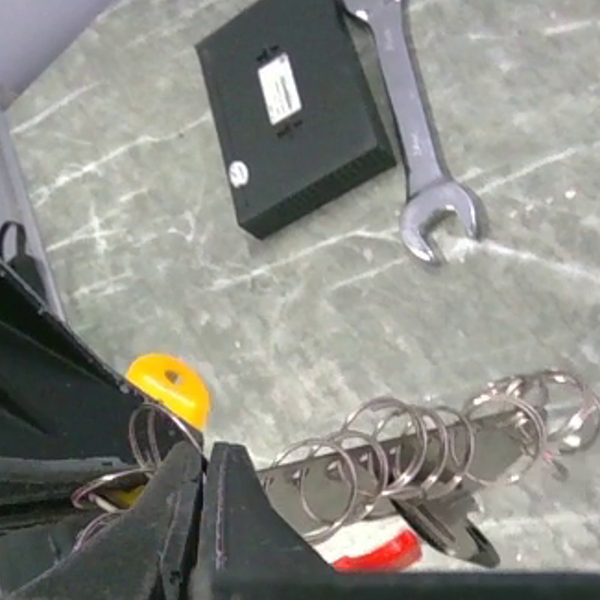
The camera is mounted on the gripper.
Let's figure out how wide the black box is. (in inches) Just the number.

4.1

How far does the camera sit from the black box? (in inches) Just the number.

19.8

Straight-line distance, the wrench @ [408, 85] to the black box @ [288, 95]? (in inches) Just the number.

2.9

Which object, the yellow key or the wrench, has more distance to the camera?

wrench

